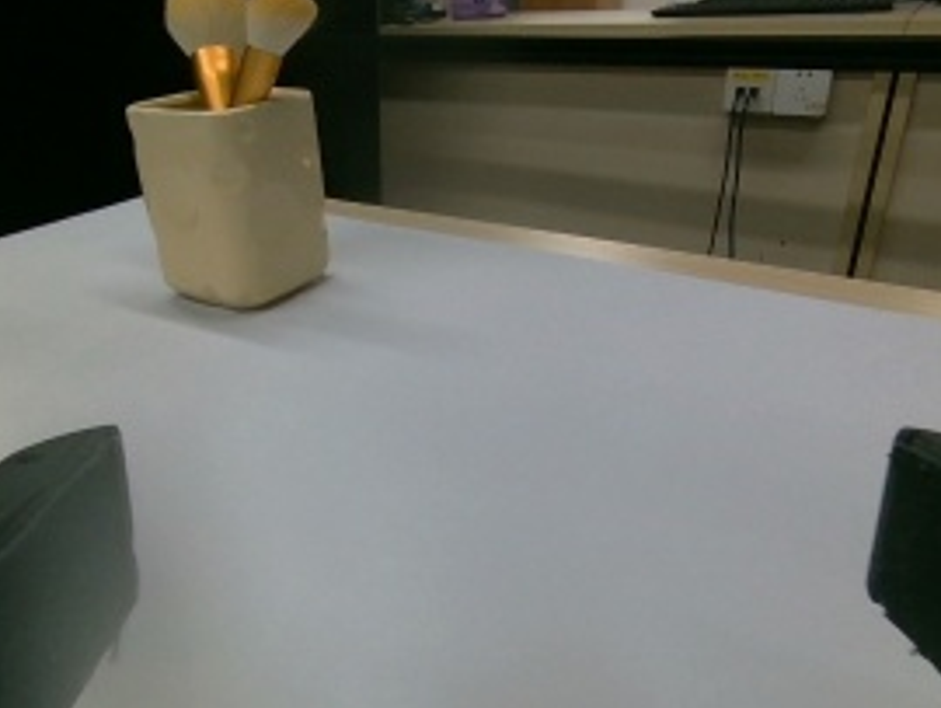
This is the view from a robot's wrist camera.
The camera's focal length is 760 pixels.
To crop away whatever lies beyond the cream square cup, on the side opposite the wall socket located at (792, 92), which edge of the image would you trim, left or right? -> left
From the camera's view, does putting your hand on the left side of the wall socket and pushing move the wall socket toward the cream square cup? -> no
If you ran a tape measure from the lens to each object, which of the cream square cup or the wall socket would give the smaller reading? -> the cream square cup
